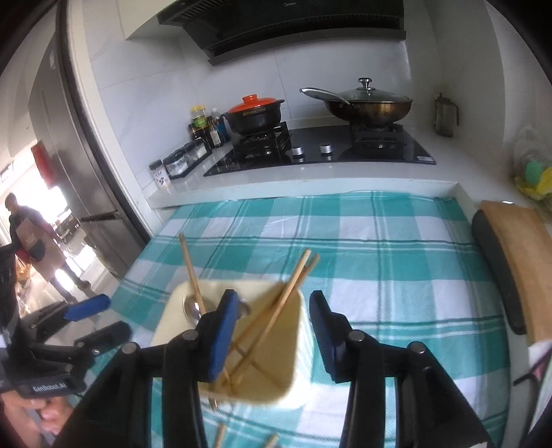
In the actual world, point (129,242) is how far from point (287,299)?
Answer: 102.1 cm
is the camera less than 110 cm away from point (366,142)
Yes or no?
Answer: Yes
At what distance from the camera does point (287,299) appear?
Answer: 20.0 cm
Need depth of point (341,247) from the camera.
Answer: 38.8 cm
Which object, point (398,101) or point (129,242), has more distance to the camera?
Answer: Point (129,242)
what is distance of point (141,80) to the camera
Answer: 56.8 cm
